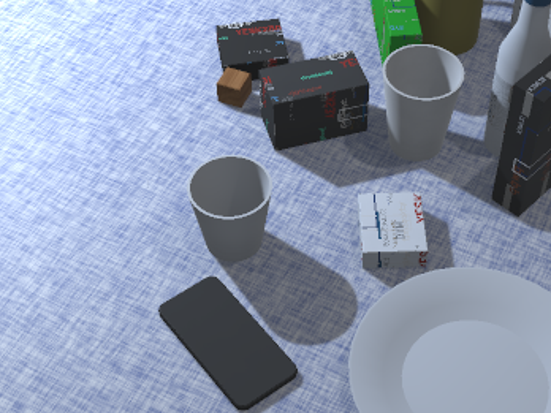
the phone at pixel (228,342) depth value	111.1 centimeters.
farther one between the spot at (154,22) and the plate at pixel (478,378)	The spot at (154,22).
line length the plate at pixel (478,378) to the cup at pixel (414,116)	29.9 centimeters.
real distance the phone at pixel (228,342) to the box at pixel (542,127)	38.4 centimeters.
